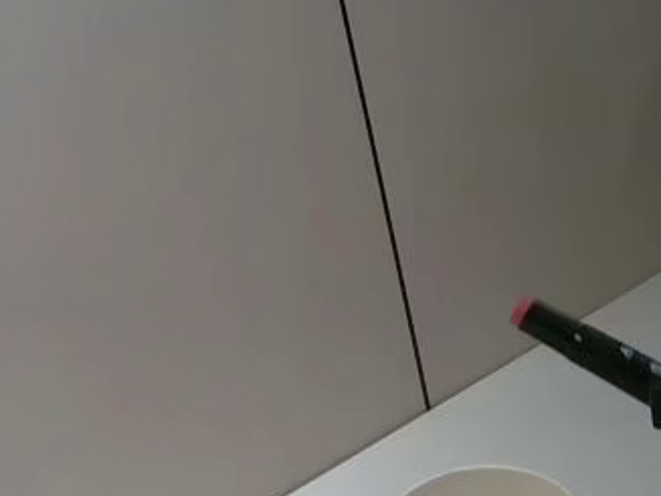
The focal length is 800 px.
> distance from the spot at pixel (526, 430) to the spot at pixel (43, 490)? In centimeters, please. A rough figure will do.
35 centimeters
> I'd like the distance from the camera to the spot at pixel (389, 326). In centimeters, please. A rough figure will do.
62 centimeters
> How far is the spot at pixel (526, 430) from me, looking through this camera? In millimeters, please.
604 millimeters
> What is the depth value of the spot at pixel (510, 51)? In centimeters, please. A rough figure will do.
64 centimeters
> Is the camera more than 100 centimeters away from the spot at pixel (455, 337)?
nope
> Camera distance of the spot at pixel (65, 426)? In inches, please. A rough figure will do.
19 inches
